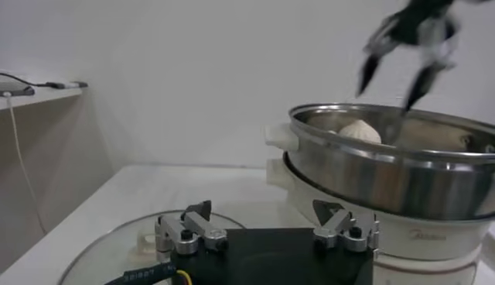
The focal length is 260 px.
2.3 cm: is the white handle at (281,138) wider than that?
yes
